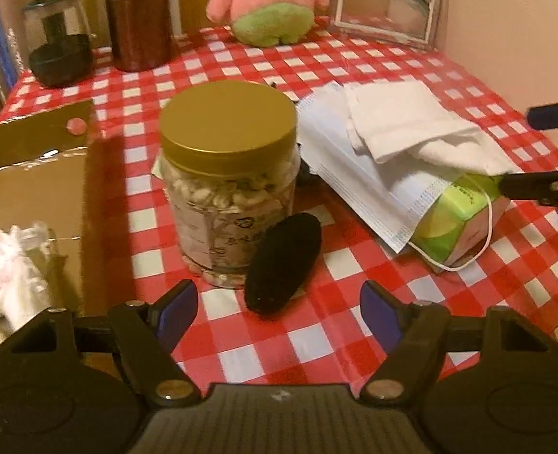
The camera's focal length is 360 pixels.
Less than 100 mm from the camera: is that where pixel column 208, row 238 is? Answer yes or no.
no
How far off is pixel column 274, row 351 from whoever took this picture, in mm? Leave out the unit.
263
Does pixel column 47, row 302 fall at a range of less than 330 mm from the camera? Answer yes or no.
yes
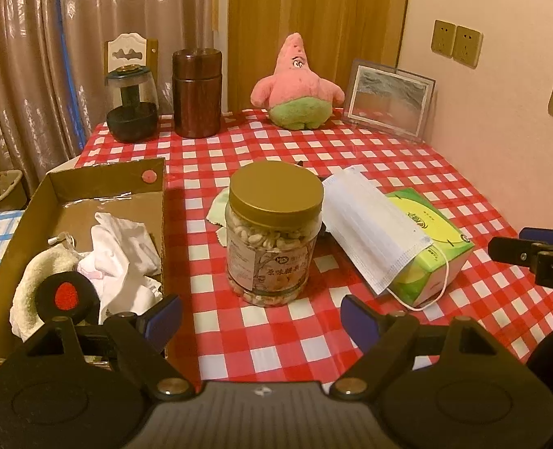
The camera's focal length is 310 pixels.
Less than 300 mm from the camera: is that where pixel column 469, row 76 is? Answer yes or no.
no
How far off is pixel column 212, row 351 from whoever took this picture, in mm? Leave out the unit.
297
Does pixel column 134, row 352 fall at a range of less than 100 mm from the camera? Answer yes or no.
yes
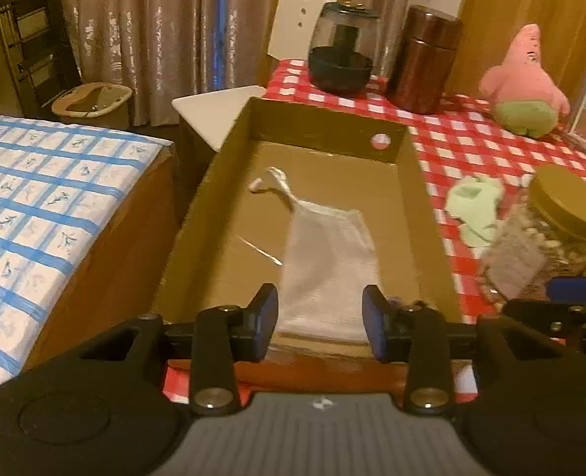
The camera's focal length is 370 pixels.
Less than 200 mm from the camera: is that where pixel column 454, row 29 is? Answer yes or no.
no
How far off is pixel column 42, row 16 from whoever took this picture, in mm? Leave out the unit.
1411
Does pixel column 514, row 130 fall at a range of less than 300 mm from the camera? Answer yes or no.
no
